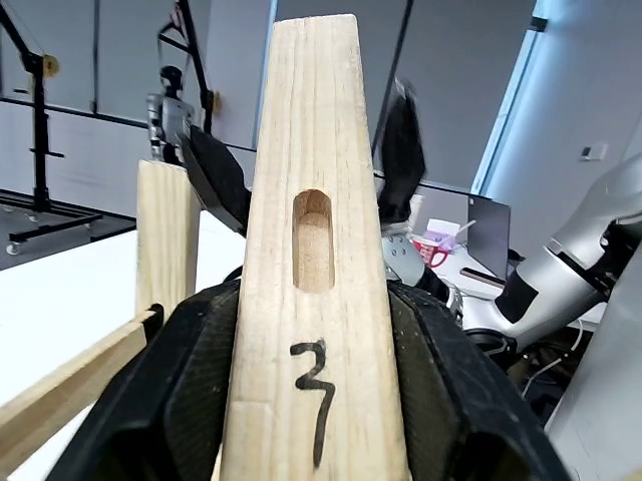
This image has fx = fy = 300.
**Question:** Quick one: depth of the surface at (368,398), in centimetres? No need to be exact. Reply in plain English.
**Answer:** Seen from the camera, the surface at (368,398) lies at a depth of 7 centimetres.

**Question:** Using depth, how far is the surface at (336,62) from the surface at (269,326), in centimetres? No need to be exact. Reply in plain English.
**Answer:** The actual distance between the surface at (336,62) and the surface at (269,326) is close to 12 centimetres.

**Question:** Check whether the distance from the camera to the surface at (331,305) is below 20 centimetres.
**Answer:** yes

